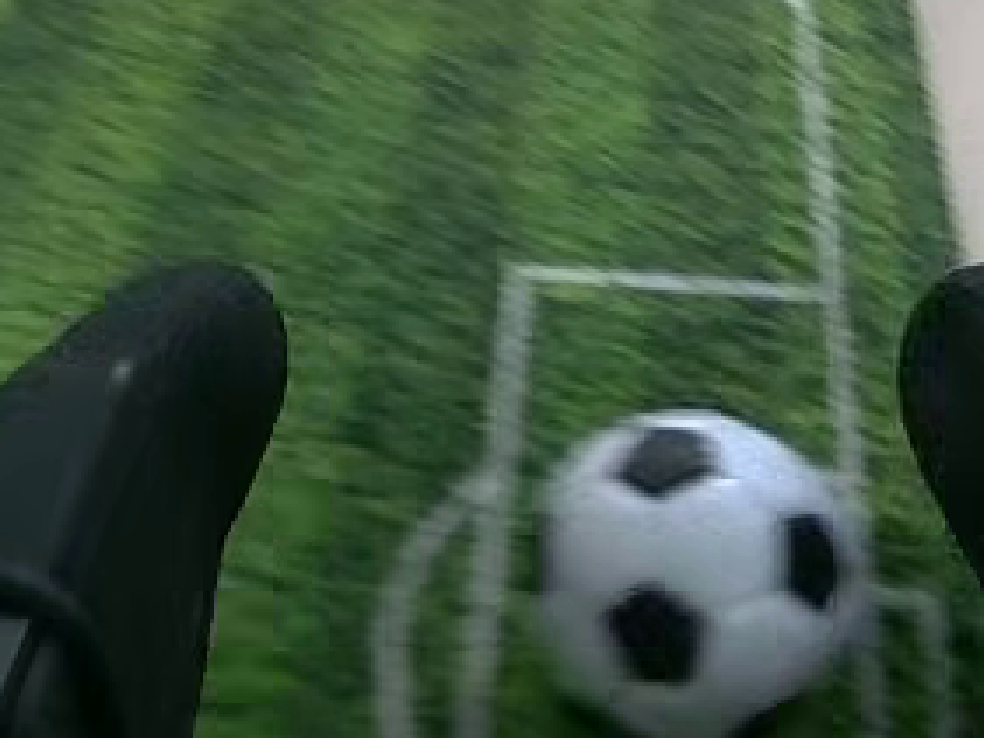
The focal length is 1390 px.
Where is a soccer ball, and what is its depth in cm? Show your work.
Position in the image: (702, 589)
Edges: (551, 658), (824, 481)
Apparent size = √((824 - 551)² + (658 - 481)²) = 325 px
Physical size ≈ 2.4 cm
Distance = focal length · physical size / apparent size = 1390 · 2.4 / 325 = 10.3 cm
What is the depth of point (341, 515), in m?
0.119
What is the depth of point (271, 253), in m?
0.141
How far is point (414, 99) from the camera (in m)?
0.158
